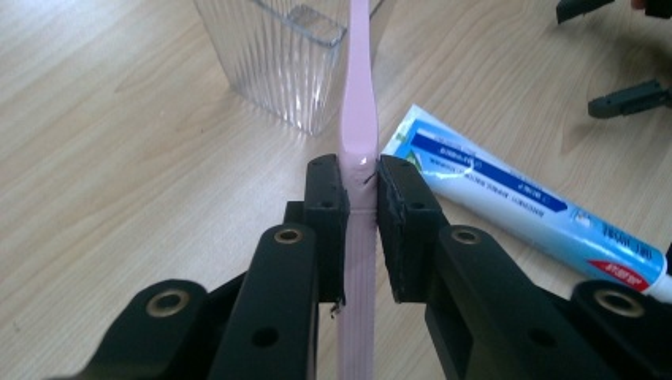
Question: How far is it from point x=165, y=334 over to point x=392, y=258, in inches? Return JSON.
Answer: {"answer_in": 2.1}

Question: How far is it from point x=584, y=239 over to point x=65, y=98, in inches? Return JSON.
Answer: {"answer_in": 14.3}

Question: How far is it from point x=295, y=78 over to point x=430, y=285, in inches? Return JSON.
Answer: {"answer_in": 5.8}

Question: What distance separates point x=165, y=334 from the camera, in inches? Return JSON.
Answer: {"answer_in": 2.1}

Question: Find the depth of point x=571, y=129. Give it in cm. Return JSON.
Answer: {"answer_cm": 28.0}

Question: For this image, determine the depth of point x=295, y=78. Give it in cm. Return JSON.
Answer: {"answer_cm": 19.5}

